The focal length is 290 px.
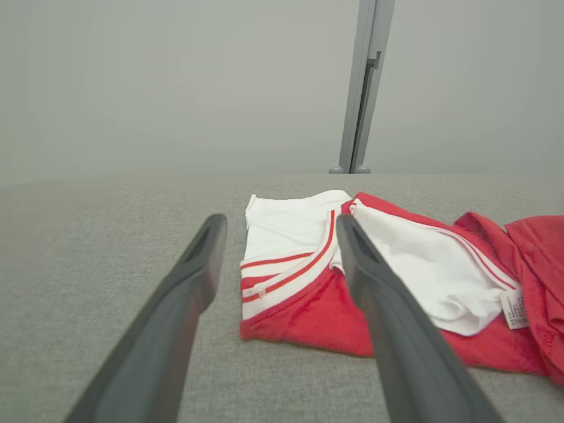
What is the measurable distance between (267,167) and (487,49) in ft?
1.79

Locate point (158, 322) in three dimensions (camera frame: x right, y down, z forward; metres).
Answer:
(-0.028, 0.025, 0.066)

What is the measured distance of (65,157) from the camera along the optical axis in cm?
69.0

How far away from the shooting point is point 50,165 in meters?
0.70

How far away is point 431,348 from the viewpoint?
6.0 cm

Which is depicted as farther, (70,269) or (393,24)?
(393,24)

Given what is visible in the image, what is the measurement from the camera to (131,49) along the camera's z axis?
56.2 cm

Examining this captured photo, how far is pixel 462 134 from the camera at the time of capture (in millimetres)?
681

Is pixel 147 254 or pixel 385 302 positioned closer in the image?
pixel 385 302

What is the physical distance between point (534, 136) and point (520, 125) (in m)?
0.06

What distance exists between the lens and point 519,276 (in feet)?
0.67

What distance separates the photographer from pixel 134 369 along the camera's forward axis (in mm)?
57

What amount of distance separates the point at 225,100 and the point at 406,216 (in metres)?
0.49

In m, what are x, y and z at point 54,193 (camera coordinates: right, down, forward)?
(-0.294, -0.023, 0.371)

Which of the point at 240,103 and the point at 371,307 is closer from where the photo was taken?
the point at 371,307

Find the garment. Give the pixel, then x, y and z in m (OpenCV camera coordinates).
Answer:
(444,275), at (0.128, 0.051, 0.223)

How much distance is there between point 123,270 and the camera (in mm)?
248

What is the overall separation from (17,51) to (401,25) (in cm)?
77.4
